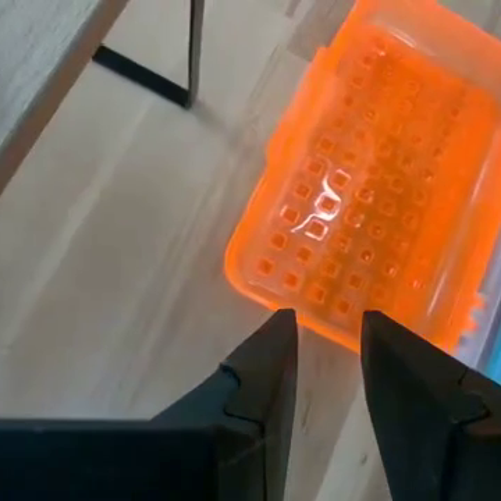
Side offset from my fingertips to the orange perforated lid? Answer in cm. Use a full sentence. Answer: Laterally, the orange perforated lid lies away from the gripper tips by 4.5 centimeters to the right.
By how much should the gripper move forward to bring its tips level with the orange perforated lid? Answer in cm. Use a full sentence. Answer: The gripper's remaining advance to be level with the orange perforated lid is 18.7 centimeters.
